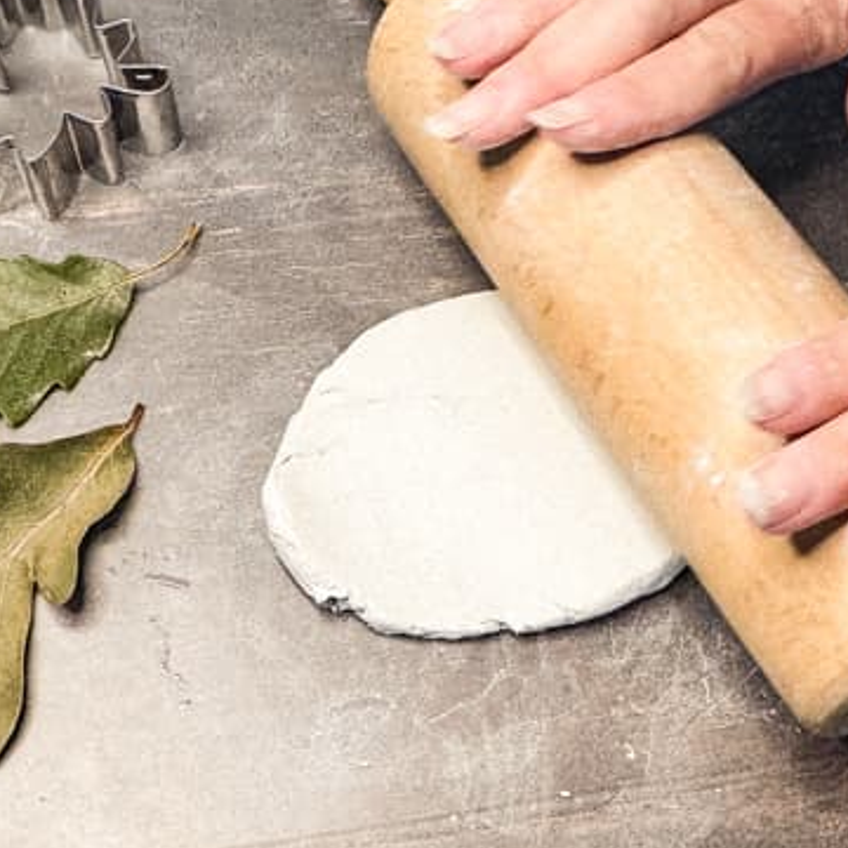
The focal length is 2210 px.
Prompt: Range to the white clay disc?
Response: 50.3 centimeters.

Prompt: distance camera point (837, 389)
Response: 44.0 centimeters.

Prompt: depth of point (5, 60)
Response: 56.9 centimeters.

